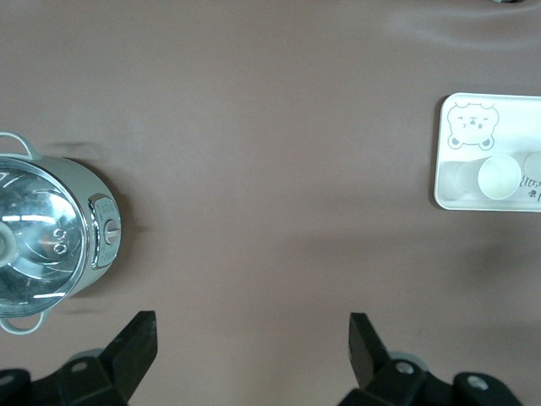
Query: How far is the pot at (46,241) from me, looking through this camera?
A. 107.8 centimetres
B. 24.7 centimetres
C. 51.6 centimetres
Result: C.
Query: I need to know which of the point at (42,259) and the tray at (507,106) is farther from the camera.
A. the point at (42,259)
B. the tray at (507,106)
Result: B.
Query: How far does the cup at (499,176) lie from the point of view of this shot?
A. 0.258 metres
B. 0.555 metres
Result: B.
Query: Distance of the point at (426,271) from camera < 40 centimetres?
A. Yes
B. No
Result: B.
